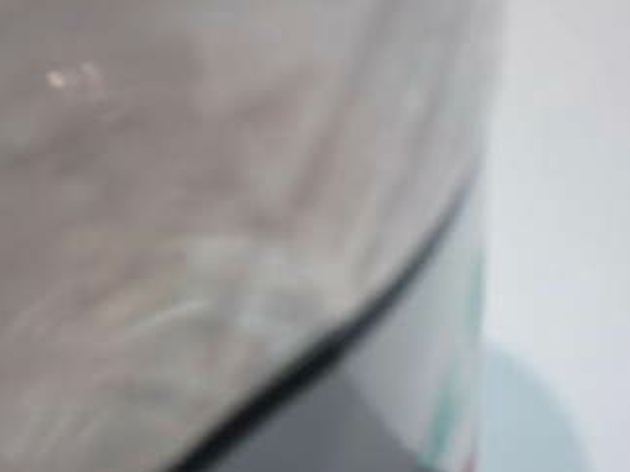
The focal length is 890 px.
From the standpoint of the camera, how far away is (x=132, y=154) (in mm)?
238

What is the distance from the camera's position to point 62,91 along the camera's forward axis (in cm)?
25.5

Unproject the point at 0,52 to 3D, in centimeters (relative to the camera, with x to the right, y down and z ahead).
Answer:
(-9.6, -5.6, 26.7)

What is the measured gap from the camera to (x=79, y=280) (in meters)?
0.218

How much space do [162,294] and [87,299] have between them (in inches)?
0.74

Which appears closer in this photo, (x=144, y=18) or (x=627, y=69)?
(x=627, y=69)

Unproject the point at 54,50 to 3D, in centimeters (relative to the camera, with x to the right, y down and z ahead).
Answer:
(-7.9, -5.6, 26.5)

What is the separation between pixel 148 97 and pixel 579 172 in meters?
0.117

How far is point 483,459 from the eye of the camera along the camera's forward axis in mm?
173

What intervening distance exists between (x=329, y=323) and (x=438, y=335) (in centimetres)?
2.4

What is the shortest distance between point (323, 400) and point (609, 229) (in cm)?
7.3

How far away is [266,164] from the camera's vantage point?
0.753 ft

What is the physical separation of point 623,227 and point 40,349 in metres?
0.135

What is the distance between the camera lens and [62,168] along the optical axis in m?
0.239

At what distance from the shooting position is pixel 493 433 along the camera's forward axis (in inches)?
6.92

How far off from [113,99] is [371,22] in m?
0.077

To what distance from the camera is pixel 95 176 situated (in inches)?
9.27

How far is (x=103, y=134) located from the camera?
9.59 inches

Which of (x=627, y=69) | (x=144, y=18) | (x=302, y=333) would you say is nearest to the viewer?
(x=302, y=333)

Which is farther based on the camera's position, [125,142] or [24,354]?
[125,142]

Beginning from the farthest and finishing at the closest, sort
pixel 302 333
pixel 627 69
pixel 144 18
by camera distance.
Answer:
1. pixel 144 18
2. pixel 627 69
3. pixel 302 333

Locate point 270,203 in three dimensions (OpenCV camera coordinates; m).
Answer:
(-0.011, -0.008, 0.223)

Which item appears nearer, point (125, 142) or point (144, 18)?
point (125, 142)
